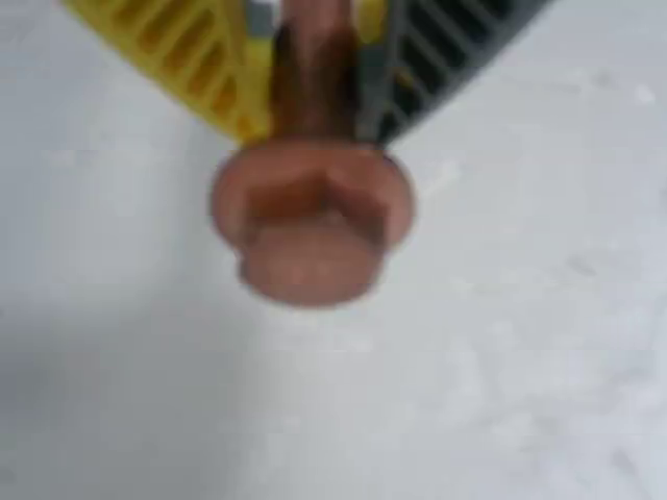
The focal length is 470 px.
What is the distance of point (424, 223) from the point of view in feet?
0.53

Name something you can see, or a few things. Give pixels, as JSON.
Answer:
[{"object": "copper bolt", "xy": [311, 224]}]
